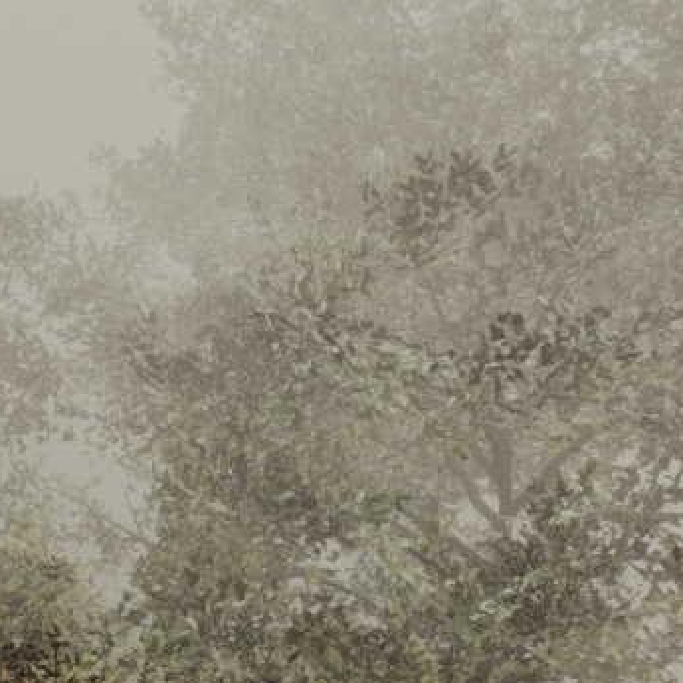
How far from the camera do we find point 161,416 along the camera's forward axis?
9.49 meters

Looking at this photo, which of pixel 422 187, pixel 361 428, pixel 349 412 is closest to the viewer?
pixel 422 187

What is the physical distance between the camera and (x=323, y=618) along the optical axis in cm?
810

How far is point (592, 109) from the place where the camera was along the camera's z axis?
869 centimetres

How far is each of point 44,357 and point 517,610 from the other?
350 inches

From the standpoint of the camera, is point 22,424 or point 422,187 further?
point 22,424

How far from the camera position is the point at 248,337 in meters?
7.97

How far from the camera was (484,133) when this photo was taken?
1026cm

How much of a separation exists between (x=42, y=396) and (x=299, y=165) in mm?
6178

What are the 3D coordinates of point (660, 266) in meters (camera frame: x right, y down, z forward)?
(3.90, -0.81, 9.19)

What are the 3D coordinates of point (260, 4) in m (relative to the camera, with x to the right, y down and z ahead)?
(-1.47, -5.30, 11.35)

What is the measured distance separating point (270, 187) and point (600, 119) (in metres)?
5.67

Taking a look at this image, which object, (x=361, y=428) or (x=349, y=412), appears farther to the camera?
(x=349, y=412)

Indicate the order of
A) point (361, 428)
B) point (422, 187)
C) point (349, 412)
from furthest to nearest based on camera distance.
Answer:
point (349, 412) > point (361, 428) > point (422, 187)

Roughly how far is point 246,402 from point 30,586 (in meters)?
3.60

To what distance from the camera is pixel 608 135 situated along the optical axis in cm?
859

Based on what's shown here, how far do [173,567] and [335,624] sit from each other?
2.49m

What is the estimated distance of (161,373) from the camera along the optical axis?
8.34 m

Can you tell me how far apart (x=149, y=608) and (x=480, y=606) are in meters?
4.77

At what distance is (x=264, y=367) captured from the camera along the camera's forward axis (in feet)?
26.0

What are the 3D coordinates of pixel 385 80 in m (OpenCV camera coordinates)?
(0.47, -3.55, 10.01)

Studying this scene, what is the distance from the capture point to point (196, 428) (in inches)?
320
